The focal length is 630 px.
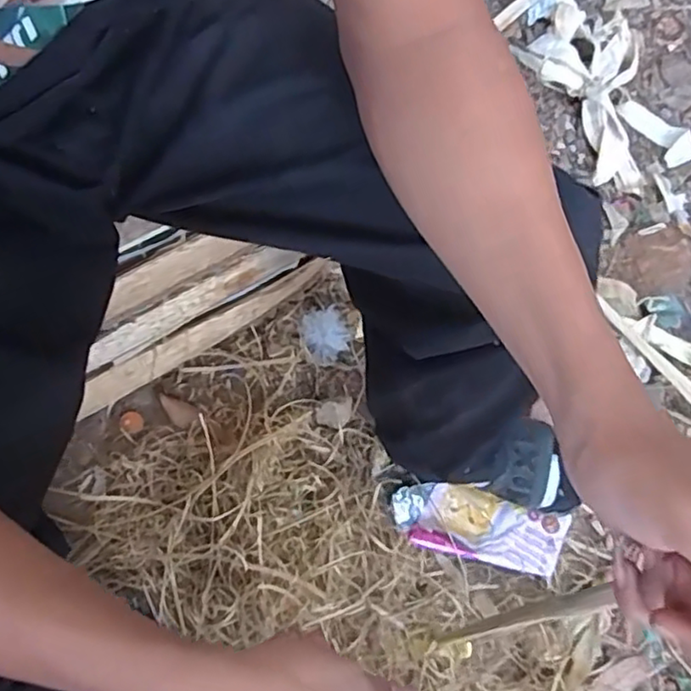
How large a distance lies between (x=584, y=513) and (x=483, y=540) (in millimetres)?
144

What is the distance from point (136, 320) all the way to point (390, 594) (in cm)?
43.8

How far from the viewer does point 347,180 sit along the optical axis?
1.229 ft

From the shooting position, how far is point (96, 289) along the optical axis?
45.8 centimetres

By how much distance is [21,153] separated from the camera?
38.7cm

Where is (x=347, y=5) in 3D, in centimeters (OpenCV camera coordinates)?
(0.1, -17.3, 32.7)

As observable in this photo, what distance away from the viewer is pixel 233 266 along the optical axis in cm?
63.8

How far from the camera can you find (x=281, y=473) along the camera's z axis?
30.02 inches

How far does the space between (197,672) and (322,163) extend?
278 millimetres

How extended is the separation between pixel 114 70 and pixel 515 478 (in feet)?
1.92

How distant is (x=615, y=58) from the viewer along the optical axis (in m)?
1.01

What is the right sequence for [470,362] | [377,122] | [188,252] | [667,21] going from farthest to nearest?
[667,21] > [188,252] > [470,362] > [377,122]

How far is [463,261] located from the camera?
0.33m

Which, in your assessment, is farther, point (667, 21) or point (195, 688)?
point (667, 21)

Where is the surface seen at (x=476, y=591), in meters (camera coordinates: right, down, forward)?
(0.160, 0.301, 0.780)

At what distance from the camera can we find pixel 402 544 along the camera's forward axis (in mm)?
758

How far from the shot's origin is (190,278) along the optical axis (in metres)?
0.60

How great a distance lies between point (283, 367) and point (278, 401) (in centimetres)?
4.6

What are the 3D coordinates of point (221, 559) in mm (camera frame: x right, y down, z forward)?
(-140, 241, 702)

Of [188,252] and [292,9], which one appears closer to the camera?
[292,9]

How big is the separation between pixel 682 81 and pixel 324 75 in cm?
90.1

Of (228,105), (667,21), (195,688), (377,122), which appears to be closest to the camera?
(195,688)
